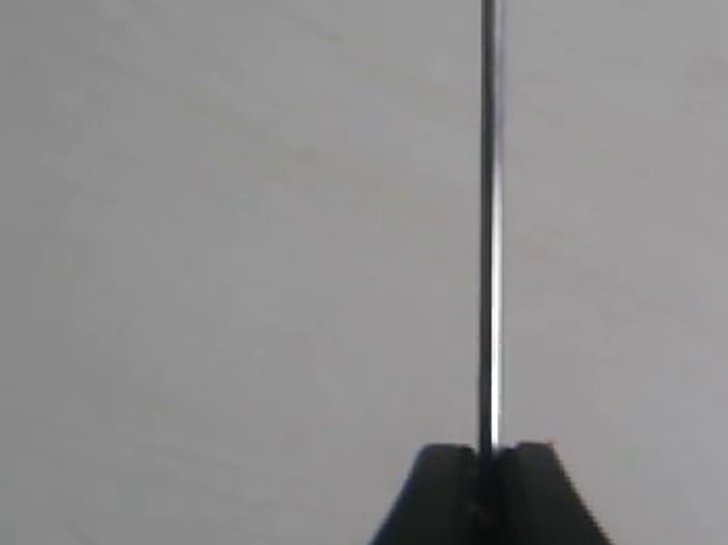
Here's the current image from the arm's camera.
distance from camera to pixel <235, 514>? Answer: 301 mm
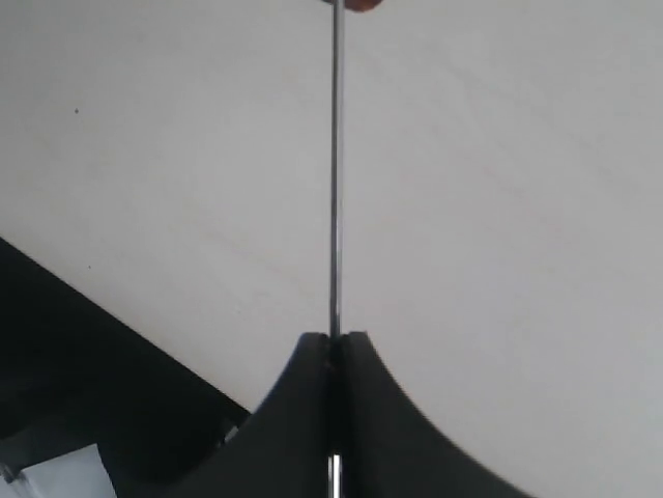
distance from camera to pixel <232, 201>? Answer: 266 mm
